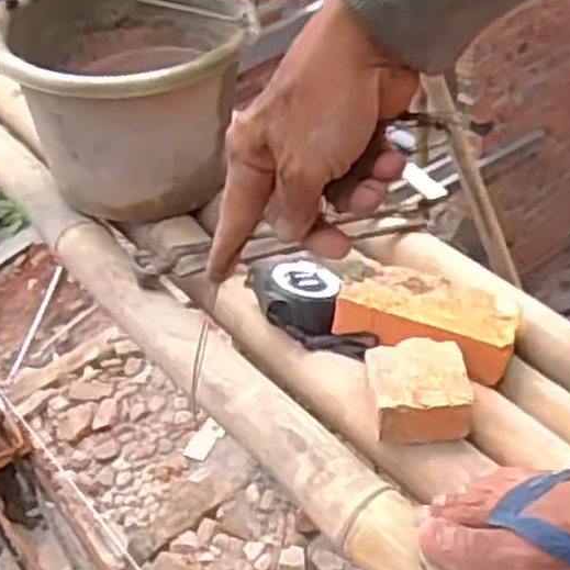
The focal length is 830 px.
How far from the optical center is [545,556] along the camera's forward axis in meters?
0.53

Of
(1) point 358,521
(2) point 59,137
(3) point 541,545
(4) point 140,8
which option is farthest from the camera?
(4) point 140,8

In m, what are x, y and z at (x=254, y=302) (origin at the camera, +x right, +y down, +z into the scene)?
(-0.030, 0.019, 0.833)

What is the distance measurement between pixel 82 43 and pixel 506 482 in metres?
0.73

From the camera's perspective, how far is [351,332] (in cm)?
76.2

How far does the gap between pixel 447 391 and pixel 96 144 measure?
1.535ft

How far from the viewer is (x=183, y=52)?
1079 millimetres

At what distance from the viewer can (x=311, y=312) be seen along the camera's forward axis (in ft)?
2.54

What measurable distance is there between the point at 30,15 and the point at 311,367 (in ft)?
1.77

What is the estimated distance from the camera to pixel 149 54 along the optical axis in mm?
1069

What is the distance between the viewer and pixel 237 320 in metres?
0.86

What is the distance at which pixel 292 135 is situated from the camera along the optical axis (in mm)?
422

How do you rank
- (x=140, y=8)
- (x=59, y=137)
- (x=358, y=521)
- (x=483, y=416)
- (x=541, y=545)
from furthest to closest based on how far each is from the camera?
1. (x=140, y=8)
2. (x=59, y=137)
3. (x=483, y=416)
4. (x=358, y=521)
5. (x=541, y=545)

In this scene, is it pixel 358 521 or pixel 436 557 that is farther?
pixel 358 521

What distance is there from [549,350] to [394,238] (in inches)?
8.83

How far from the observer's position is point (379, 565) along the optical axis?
608 mm

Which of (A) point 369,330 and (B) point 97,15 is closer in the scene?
(A) point 369,330

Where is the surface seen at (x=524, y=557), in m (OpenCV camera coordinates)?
(0.157, 0.178, 0.528)

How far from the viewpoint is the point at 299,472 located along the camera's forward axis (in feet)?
2.21

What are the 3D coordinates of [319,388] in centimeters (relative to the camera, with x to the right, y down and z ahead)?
(3.2, 9.5, 75.9)

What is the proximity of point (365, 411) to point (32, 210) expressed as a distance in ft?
1.72

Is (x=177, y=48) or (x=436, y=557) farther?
(x=177, y=48)

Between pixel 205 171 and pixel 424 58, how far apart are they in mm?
569
